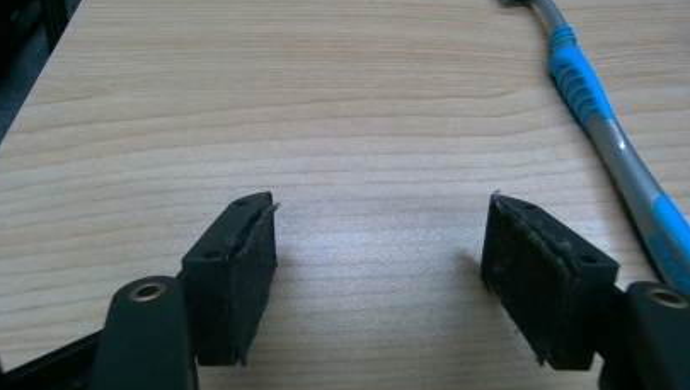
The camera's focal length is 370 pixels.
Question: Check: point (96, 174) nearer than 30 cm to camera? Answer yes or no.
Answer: yes

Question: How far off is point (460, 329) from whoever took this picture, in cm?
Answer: 9.7 cm

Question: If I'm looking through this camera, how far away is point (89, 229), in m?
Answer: 0.112 m

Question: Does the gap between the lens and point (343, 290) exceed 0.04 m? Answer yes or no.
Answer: yes

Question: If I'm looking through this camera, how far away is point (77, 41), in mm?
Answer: 157 mm

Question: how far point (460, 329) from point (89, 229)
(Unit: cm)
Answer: 11.3 cm

